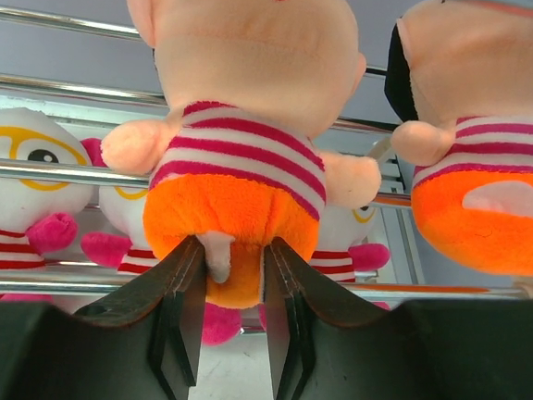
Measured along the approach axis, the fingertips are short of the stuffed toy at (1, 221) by 7 cm.
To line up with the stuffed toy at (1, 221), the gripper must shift left.
